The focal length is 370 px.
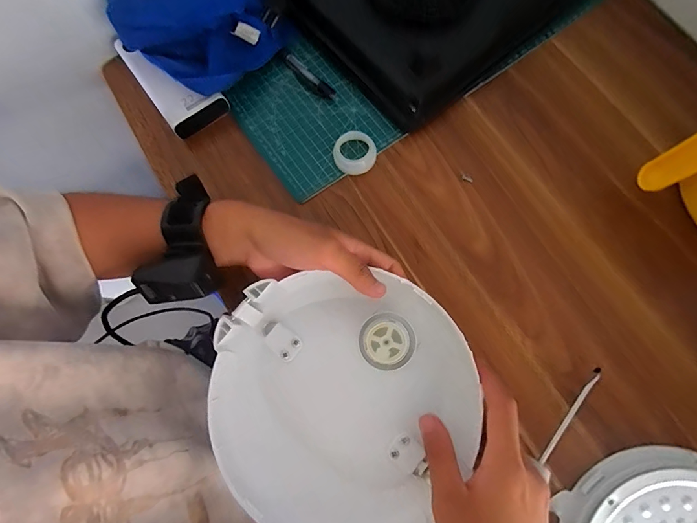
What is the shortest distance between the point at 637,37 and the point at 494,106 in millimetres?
201

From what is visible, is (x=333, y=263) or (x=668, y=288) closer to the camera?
(x=333, y=263)

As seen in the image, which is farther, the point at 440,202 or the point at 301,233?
the point at 440,202

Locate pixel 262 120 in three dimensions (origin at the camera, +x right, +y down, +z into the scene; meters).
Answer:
(-0.097, -0.159, 0.421)

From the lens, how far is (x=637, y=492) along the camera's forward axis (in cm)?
30.0

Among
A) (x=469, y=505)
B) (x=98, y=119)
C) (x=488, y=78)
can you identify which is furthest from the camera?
(x=98, y=119)

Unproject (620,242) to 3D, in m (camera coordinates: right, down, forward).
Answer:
(0.280, -0.020, 0.384)

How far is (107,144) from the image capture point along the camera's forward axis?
0.566 metres

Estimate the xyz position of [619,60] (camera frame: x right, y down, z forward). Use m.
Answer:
(0.317, -0.235, 0.438)

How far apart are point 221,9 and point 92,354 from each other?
1.203 ft

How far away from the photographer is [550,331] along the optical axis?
1.161 ft

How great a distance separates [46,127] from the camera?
1.613 ft

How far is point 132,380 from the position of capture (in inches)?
11.88

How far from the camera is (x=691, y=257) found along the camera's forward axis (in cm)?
37.0

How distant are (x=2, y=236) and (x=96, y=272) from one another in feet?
0.230

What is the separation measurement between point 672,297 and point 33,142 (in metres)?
0.767

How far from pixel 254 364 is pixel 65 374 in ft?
0.419

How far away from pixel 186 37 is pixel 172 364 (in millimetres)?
340

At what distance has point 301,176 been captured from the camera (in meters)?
0.402

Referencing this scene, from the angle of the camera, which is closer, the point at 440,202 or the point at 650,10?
the point at 440,202

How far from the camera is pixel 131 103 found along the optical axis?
436 mm

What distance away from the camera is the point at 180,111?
0.407 metres

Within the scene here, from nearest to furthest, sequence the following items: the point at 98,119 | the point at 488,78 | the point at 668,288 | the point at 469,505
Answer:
the point at 469,505 < the point at 668,288 < the point at 488,78 < the point at 98,119
